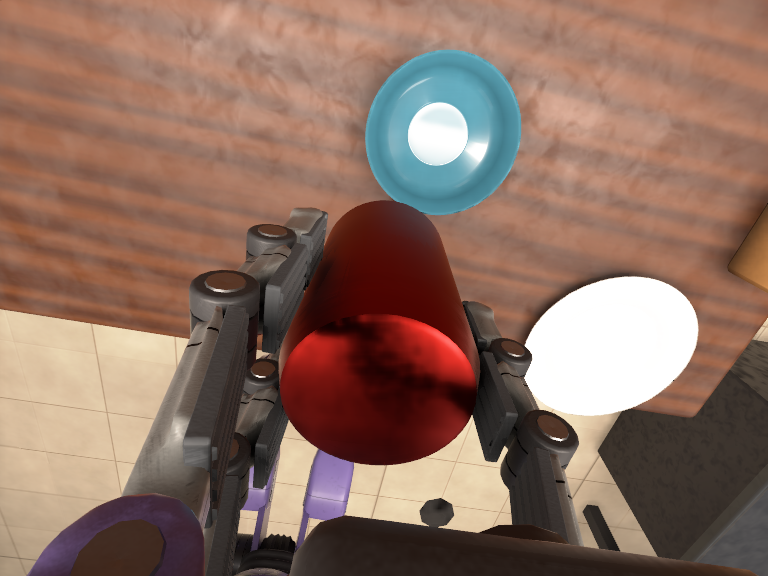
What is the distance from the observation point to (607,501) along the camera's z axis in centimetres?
199.2

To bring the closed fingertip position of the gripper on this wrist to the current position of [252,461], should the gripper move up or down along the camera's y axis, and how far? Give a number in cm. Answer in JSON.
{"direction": "down", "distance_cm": 4.0}

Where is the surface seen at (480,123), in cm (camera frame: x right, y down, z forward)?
(11.3, -19.3, 46.4)

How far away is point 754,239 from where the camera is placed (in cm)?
52.3

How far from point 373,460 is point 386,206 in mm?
116

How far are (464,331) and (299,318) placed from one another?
0.164 ft

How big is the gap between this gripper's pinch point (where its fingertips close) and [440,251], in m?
0.045

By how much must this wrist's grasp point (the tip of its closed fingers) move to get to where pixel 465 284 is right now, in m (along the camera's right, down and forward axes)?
(0.117, -0.022, 0.421)

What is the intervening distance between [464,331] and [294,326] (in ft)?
0.169

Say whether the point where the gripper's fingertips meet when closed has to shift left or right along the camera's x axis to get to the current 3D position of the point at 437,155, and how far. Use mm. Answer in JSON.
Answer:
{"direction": "right", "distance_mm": 65}

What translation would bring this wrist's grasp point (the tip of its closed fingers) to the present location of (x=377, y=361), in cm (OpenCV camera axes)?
(-0.3, 0.4, -4.0)

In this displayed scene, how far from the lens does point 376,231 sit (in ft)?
0.525

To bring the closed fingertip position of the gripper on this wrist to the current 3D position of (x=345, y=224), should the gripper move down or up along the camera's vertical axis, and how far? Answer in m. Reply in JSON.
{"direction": "up", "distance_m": 0.047}

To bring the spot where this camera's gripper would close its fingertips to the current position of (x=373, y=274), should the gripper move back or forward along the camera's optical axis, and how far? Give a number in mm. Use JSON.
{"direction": "back", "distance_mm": 30}

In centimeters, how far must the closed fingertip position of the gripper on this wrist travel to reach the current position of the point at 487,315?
4.1

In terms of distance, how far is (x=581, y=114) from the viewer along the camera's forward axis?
18.50 inches

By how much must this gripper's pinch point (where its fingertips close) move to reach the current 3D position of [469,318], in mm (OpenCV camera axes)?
(33, -5, 2)

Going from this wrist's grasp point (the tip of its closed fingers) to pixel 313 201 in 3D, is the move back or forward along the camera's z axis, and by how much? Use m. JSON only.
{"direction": "forward", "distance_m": 0.368}

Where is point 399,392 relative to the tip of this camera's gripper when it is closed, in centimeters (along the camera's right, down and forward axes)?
(0.4, 1.4, -3.5)

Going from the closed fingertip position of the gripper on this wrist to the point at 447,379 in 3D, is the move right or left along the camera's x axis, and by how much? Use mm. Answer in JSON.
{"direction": "right", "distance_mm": 18}
